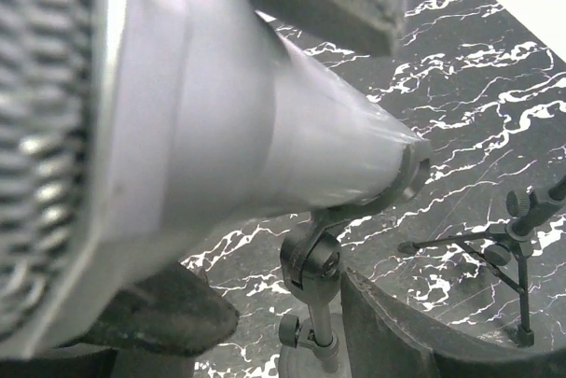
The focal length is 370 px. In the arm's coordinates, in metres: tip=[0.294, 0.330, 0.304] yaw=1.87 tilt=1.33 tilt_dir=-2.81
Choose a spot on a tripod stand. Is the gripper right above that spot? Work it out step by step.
Tripod stand: pixel (531, 209)
Spot straight below the gripper: (304, 338)
Offset right in the picture ≈ 0.177 m
Offset up in the picture ≈ 0.087 m
Picture right, in the arm's axes = (cos(yaw), sin(yaw)) = (cos(1.87), sin(1.87)) = (-0.295, 0.956)
Picture up, in the arm's axes = (-sin(yaw), cos(yaw)) = (-0.956, -0.295)
Move = offset right · picture right + offset up · picture up = 0.177 · (-0.295, 0.956) + 0.087 · (-0.956, -0.295) = (-0.135, 0.144) m
Goal = tip + move = (0.294, 0.330) + (-0.135, 0.144) = (0.159, 0.474) m
Distance to move = √((-0.135)² + 0.144²) = 0.197 m
Lined up (within 0.02 m)? 0.197 ≥ 0.02, so no
